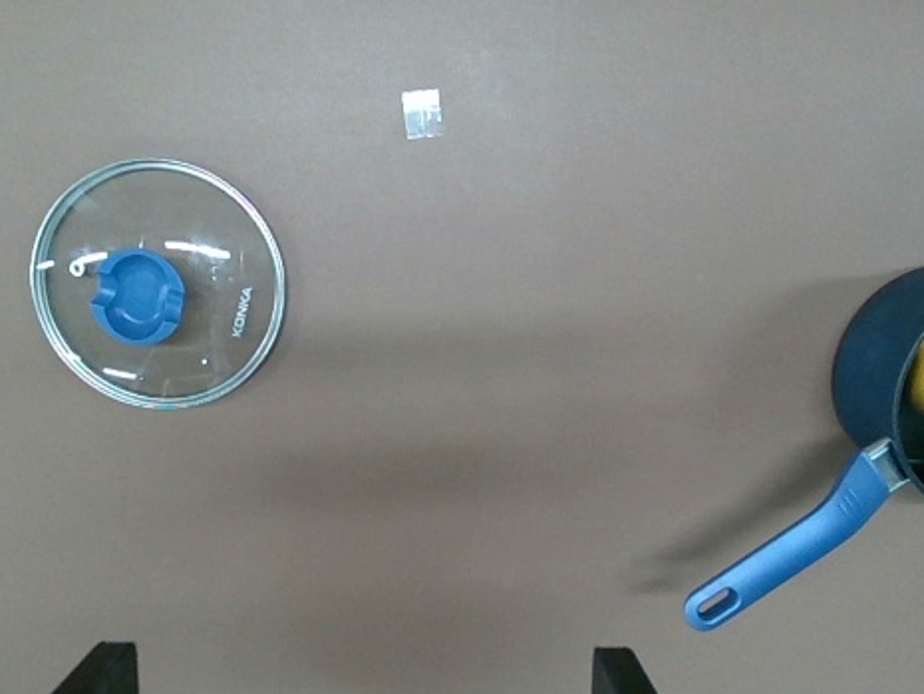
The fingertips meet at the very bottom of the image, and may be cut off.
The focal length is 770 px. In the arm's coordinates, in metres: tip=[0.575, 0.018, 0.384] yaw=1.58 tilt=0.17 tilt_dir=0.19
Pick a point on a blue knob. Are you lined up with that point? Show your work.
Blue knob: at (140, 301)
Going straight down, the gripper lands at: (385, 319)
Error right in the image ~ -0.156 m
Error up in the image ~ 0.025 m
Image right, in the arm's axes = (cos(yaw), sin(yaw)) = (cos(1.58), sin(1.58)) = (-0.009, 1.000)
Image up, in the arm's axes = (-sin(yaw), cos(yaw)) = (-1.000, -0.009)
Move = error right * image right + error up * image up = -0.156 * (-0.009, 1.000) + 0.025 * (-1.000, -0.009) = (-0.024, -0.156) m
Target = tip + move = (0.575, 0.018) + (-0.024, -0.156) = (0.551, -0.138) m
Distance to move = sqrt((-0.024)**2 + (-0.156)**2) = 0.158 m
Lined up (within 0.02 m)? 0.158 >= 0.02, so no
